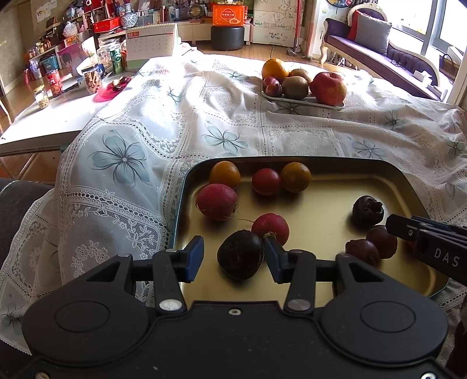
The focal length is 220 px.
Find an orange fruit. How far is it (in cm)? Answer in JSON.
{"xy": [224, 175], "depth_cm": 25.3}
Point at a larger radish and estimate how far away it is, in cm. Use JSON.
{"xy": [216, 201], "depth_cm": 22.2}
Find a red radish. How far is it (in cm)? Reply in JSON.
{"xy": [271, 228], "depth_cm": 19.8}
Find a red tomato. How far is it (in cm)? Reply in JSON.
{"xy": [266, 181], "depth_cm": 25.4}
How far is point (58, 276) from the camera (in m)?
0.19
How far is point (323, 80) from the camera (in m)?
0.39
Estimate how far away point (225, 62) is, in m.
0.56
